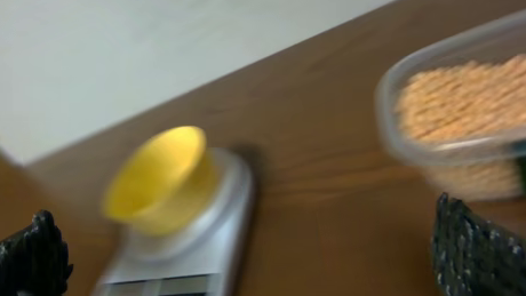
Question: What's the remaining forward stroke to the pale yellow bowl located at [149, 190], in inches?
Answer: 10.3

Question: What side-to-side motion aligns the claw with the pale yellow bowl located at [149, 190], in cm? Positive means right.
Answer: -10.0

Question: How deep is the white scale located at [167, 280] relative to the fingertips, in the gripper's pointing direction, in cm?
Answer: 17.0

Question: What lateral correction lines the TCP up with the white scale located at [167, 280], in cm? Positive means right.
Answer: -6.6

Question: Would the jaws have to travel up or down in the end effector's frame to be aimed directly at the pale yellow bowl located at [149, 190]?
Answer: down

